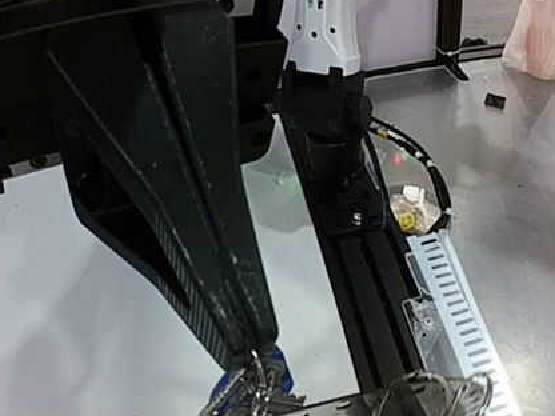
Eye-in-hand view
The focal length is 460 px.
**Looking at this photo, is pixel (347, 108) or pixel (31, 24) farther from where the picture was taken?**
Pixel (347, 108) is more distant.

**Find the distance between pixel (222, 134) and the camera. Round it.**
Close to 0.09 meters.

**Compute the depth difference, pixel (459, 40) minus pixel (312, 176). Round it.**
I'd say 0.13 meters.

